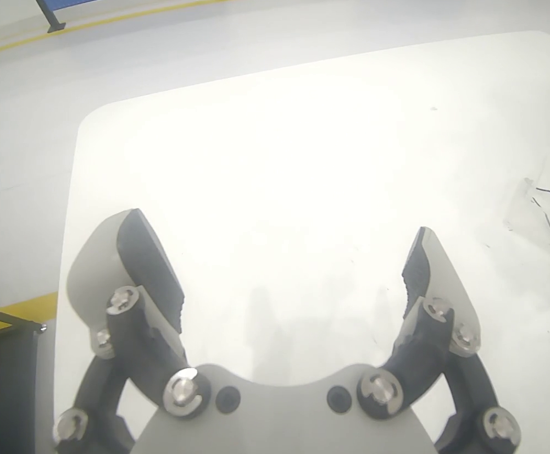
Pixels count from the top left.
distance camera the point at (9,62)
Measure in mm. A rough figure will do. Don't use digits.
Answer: Two thousand fourteen millimetres.
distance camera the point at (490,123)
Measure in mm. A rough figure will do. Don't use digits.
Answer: Three hundred sixty-four millimetres.
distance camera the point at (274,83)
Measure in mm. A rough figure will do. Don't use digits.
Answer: Four hundred thirty-eight millimetres.
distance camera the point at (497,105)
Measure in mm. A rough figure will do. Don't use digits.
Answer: Three hundred eighty-two millimetres.
